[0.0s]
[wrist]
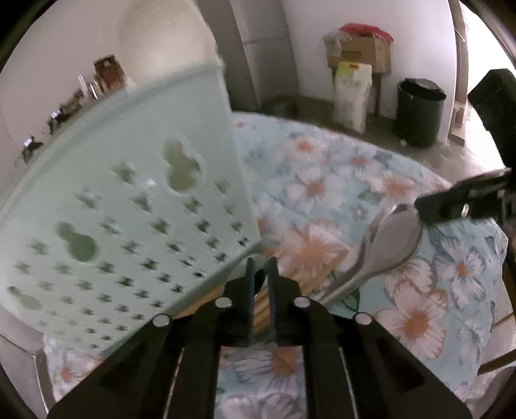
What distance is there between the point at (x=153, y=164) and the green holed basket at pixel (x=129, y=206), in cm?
2.1 cm
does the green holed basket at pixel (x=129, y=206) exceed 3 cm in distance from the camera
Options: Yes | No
Yes
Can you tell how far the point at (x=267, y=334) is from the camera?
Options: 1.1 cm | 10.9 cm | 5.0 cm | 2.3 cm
10.9 cm
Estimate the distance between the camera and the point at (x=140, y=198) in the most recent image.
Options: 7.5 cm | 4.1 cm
7.5 cm
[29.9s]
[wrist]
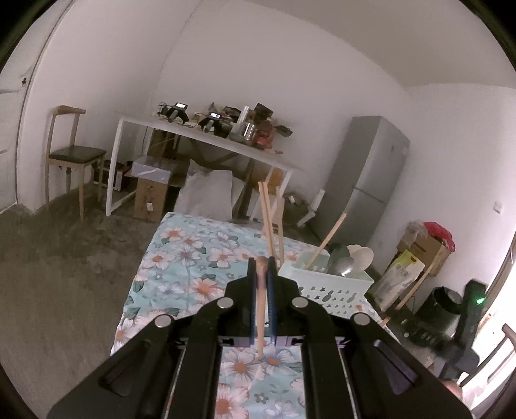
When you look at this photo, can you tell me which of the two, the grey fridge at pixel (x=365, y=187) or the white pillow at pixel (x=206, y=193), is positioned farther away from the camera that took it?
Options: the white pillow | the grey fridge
the grey fridge
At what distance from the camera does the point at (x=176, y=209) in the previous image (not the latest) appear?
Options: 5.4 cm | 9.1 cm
9.1 cm
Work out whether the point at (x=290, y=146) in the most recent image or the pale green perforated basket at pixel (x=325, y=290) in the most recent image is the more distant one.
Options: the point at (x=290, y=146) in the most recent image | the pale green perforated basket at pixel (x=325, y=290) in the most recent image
the point at (x=290, y=146) in the most recent image
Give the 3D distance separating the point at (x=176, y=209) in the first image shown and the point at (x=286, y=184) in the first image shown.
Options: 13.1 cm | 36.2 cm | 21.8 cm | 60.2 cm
13.1 cm
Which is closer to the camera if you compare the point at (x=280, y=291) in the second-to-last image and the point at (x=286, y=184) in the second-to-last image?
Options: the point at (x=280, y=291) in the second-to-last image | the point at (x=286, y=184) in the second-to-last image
the point at (x=280, y=291) in the second-to-last image
